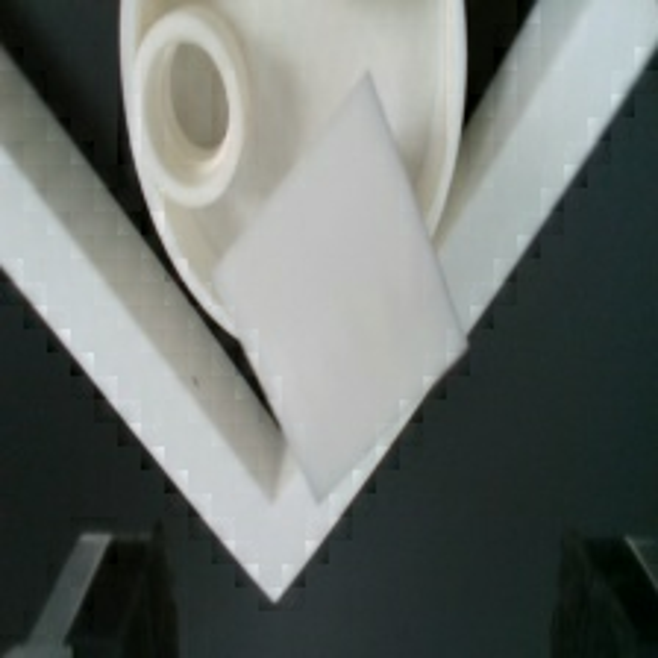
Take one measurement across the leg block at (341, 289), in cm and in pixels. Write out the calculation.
True size ≈ 3.7 cm
Edges: (238, 333), (430, 252)
Size in the image = sqrt((430 - 238)^2 + (333 - 252)^2) = 208 px
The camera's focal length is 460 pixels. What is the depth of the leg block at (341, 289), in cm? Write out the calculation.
Distance from the camera = focal length * true size / size in the image = 460 * 3.7 / 208 = 8.2 cm
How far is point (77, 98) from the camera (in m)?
0.165
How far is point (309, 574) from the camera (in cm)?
21.9
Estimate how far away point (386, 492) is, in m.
0.209
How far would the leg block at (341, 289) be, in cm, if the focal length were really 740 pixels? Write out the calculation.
Distance from the camera = focal length * true size / size in the image = 740 * 3.7 / 208 = 13.2 cm
